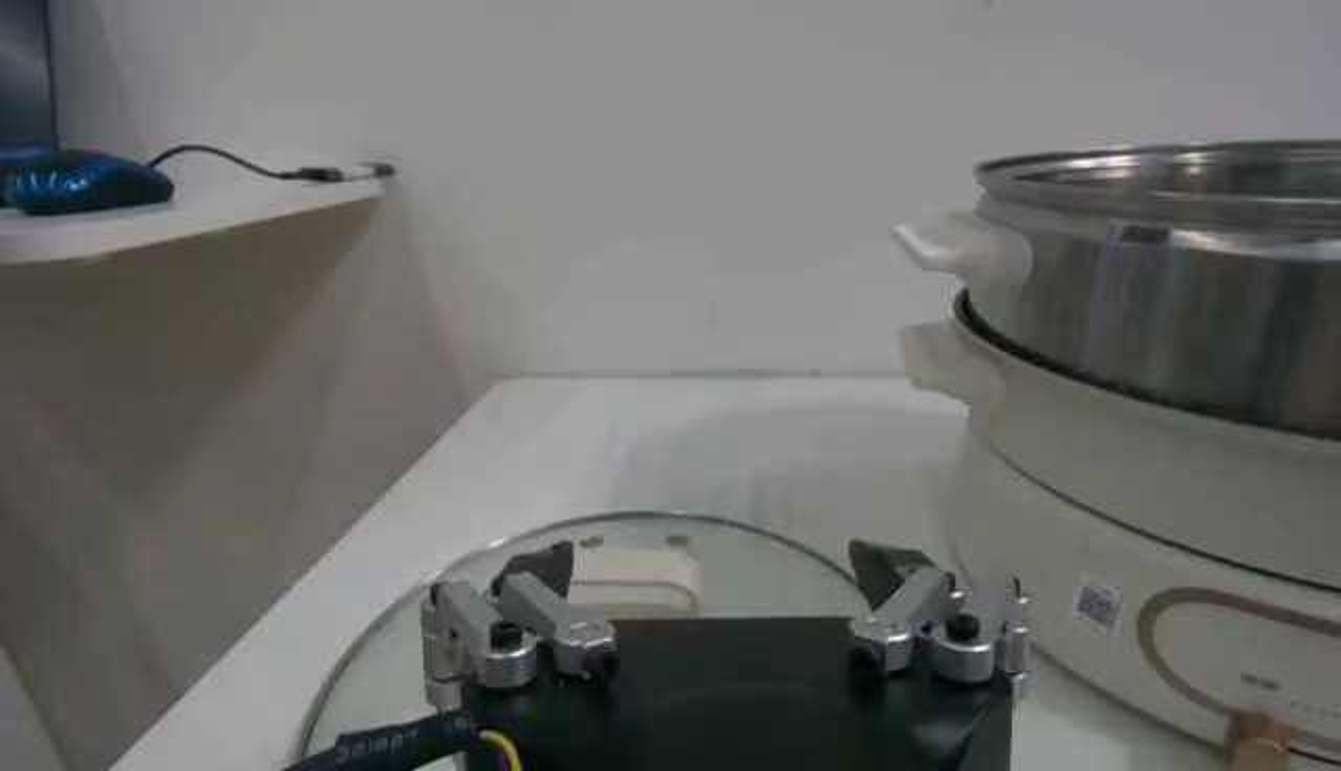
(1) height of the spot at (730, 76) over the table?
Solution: 28.1 centimeters
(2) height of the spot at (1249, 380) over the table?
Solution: 15.7 centimeters
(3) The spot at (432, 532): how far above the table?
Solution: 0.0 centimeters
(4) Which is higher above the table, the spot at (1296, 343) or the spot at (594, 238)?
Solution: the spot at (1296, 343)
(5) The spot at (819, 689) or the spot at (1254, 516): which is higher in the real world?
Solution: the spot at (819, 689)
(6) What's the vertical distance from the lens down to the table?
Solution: 24.7 centimeters
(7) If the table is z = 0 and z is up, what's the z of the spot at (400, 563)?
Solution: 0.0 centimeters
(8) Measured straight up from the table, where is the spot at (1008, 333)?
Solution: 15.1 centimeters
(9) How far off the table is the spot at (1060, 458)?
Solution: 10.7 centimeters
